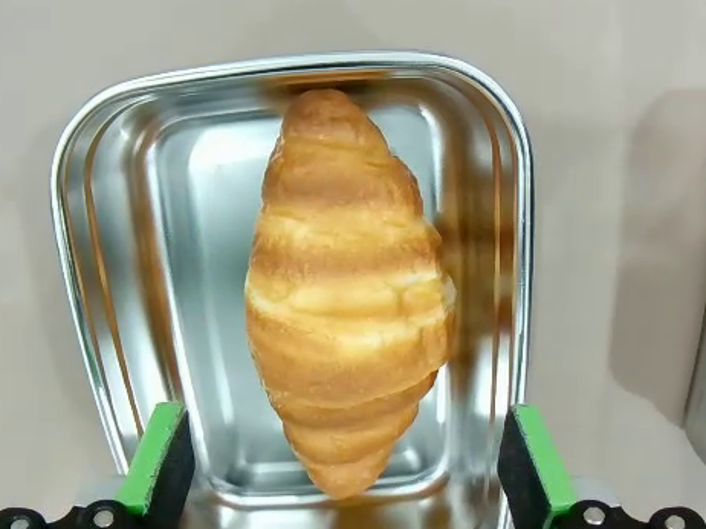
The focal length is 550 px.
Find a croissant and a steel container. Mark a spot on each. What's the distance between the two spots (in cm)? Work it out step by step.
Croissant: pixel (347, 291), depth ≈ 15.1 cm
Steel container: pixel (107, 341), depth ≈ 15.6 cm
Offset across the image ≈ 7.4 cm
Depth offset = 15.6 - 15.1 = 0.5 cm
Total distance = √(offset across the image² + depth offset²) = √(7.4² + 0.5²) = 7.4 cm
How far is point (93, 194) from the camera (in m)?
0.150
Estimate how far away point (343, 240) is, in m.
0.149
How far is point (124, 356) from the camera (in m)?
0.166
